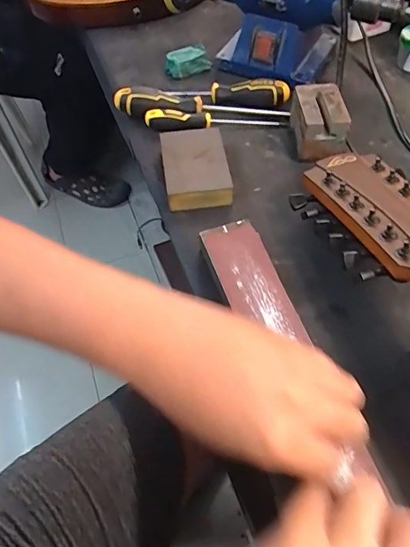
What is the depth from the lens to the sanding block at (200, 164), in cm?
50.2
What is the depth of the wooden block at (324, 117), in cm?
52.0
